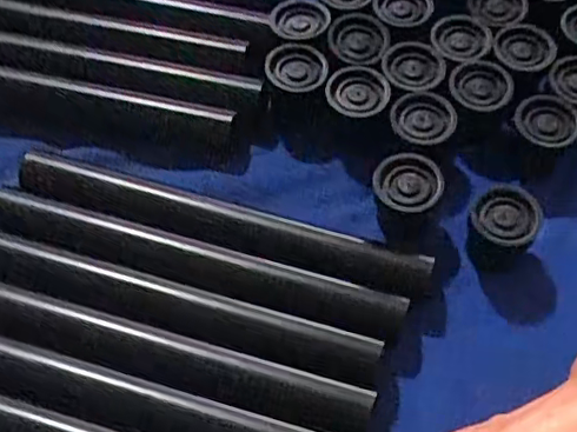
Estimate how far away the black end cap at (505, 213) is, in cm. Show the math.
Opposite edges: (469, 217), (542, 217)
Actual size ≈ 3.8 cm
Apparent size = 542 - 469 = 73 px
Focal length ≈ 670 px
Depth = focal length × actual size / apparent size = 670 × 3.8 / 73 = 34.9 cm
